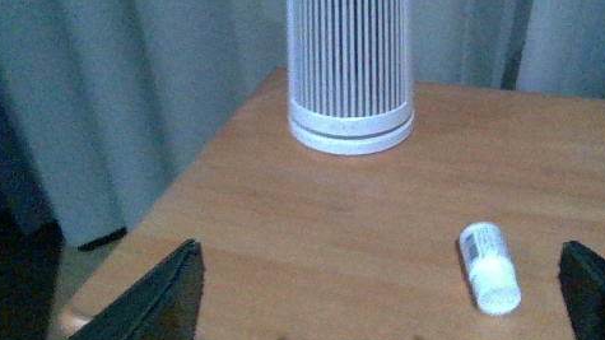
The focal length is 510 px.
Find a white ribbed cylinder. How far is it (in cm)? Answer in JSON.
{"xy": [349, 35], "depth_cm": 41.9}
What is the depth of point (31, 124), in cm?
84.6
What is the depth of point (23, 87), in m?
0.810
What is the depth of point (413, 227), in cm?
38.7
